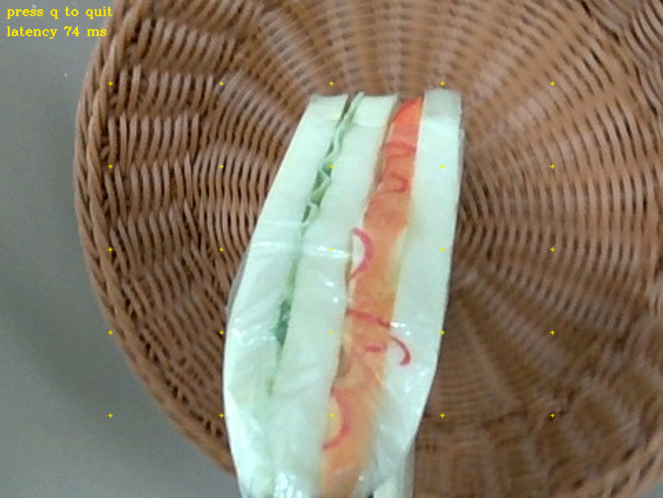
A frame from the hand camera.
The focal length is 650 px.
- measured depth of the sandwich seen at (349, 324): 16 cm
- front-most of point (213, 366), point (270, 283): point (270, 283)
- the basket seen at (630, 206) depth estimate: 27 cm
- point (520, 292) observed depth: 29 cm
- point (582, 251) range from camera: 28 cm
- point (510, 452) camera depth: 29 cm
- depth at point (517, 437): 29 cm
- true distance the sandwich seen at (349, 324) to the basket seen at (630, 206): 17 cm
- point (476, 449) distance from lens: 30 cm
